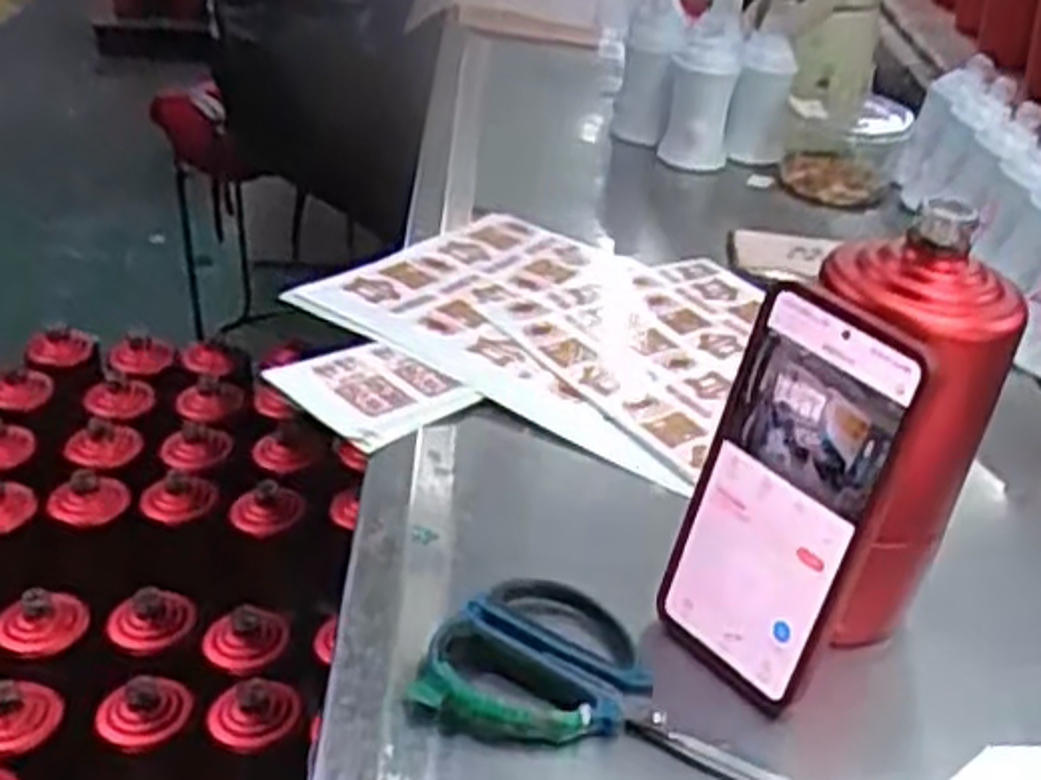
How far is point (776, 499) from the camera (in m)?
0.496
